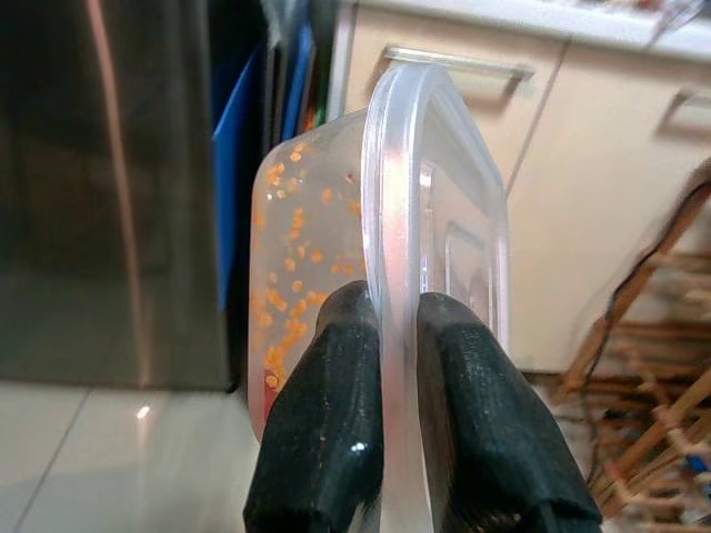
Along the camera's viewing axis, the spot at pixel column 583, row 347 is 94.6 cm out.
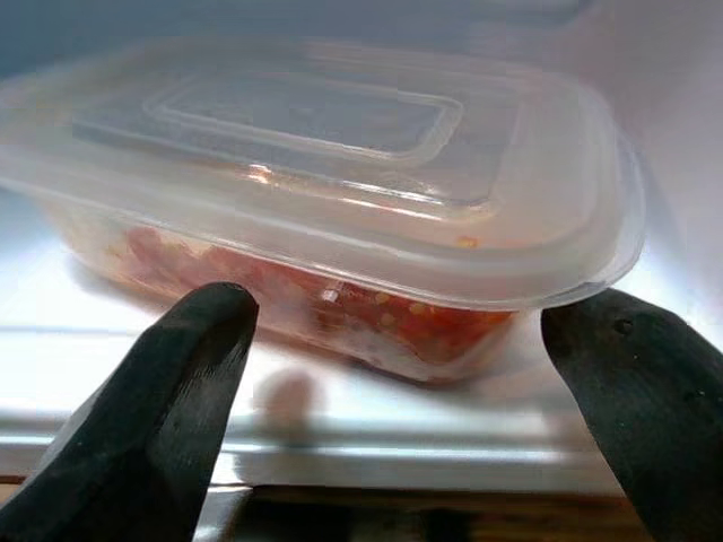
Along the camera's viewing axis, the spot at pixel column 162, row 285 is 14.5 cm out.
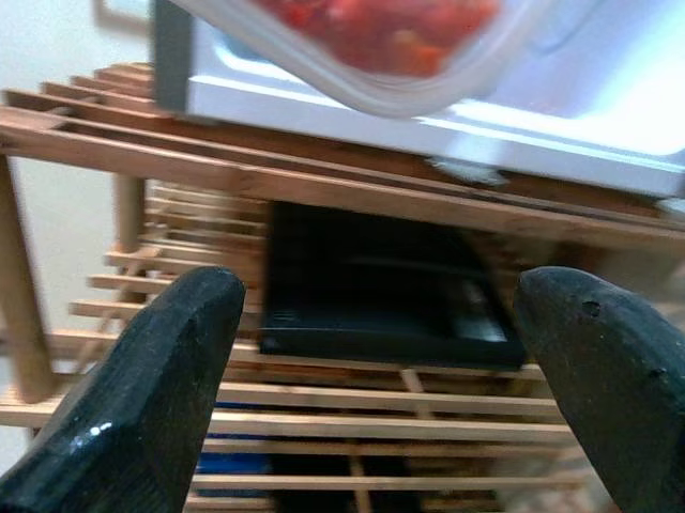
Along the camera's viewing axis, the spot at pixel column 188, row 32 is 22.8 cm out.
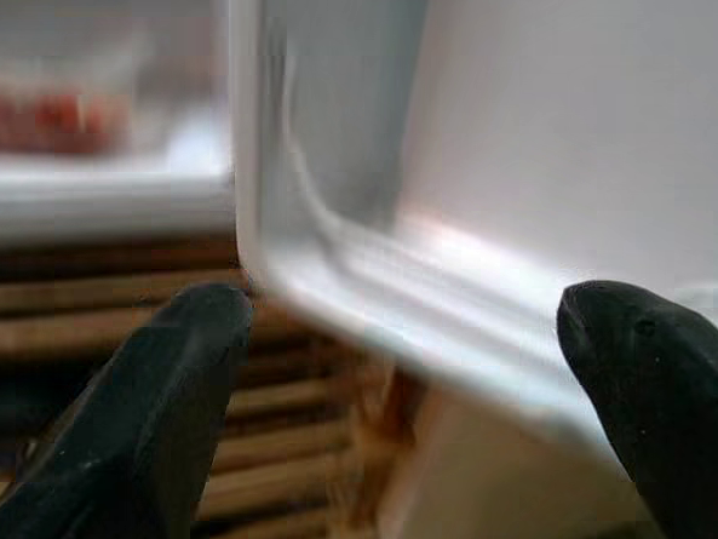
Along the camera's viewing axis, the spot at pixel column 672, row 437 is 6.9 cm out.
